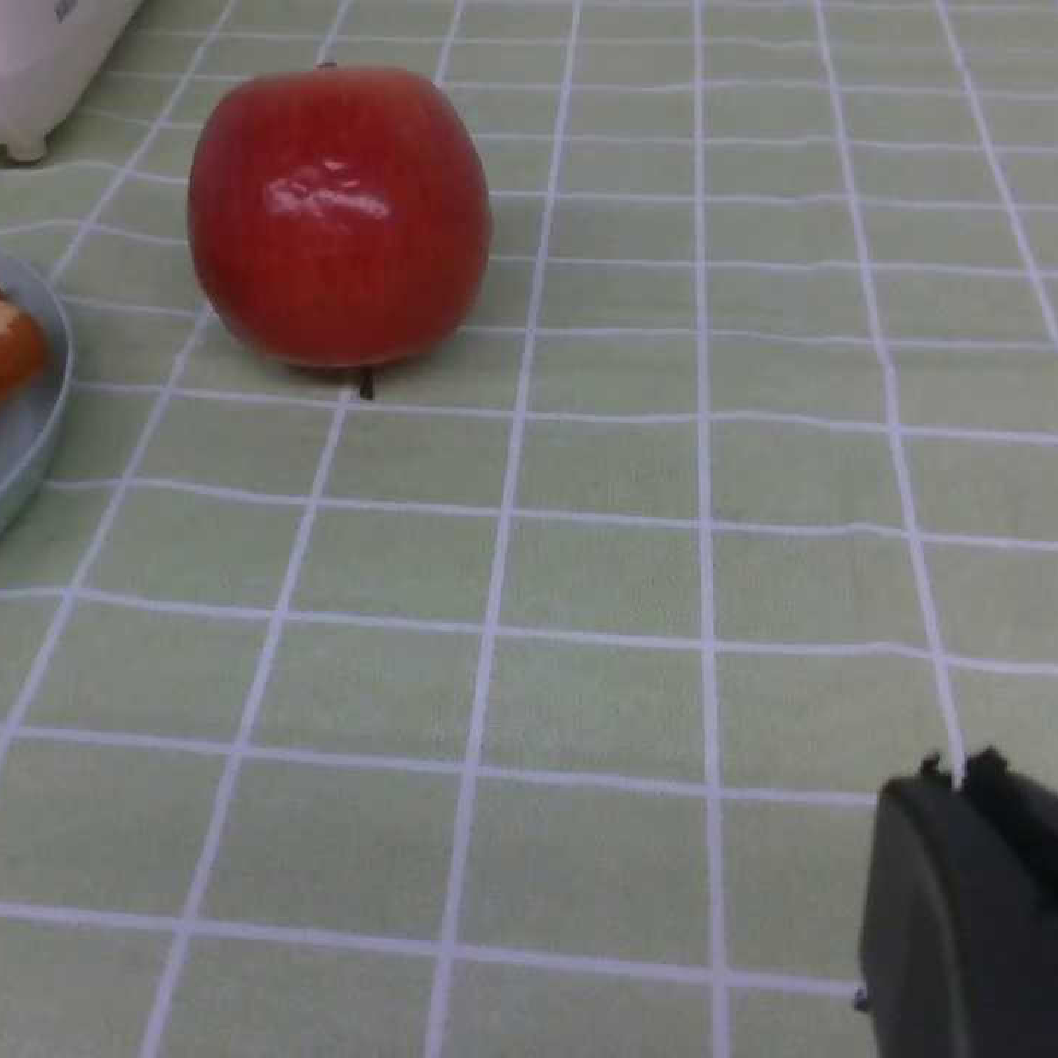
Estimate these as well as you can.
Q: How wide is the red apple from the gripper's point of view, in mm? Digits only.
A: 77
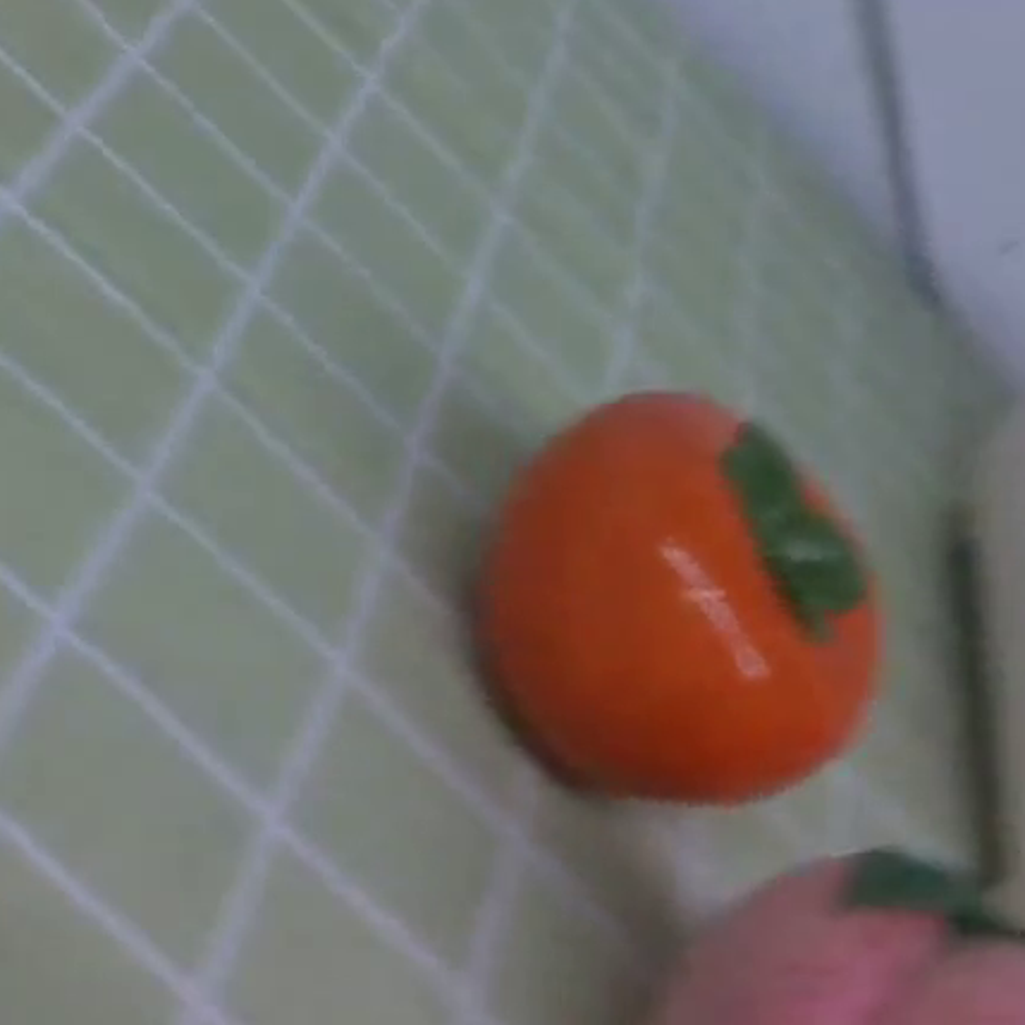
Q: How wide is the persimmon at (667, 593) from the gripper's point of view, in mm? Digits only.
A: 71
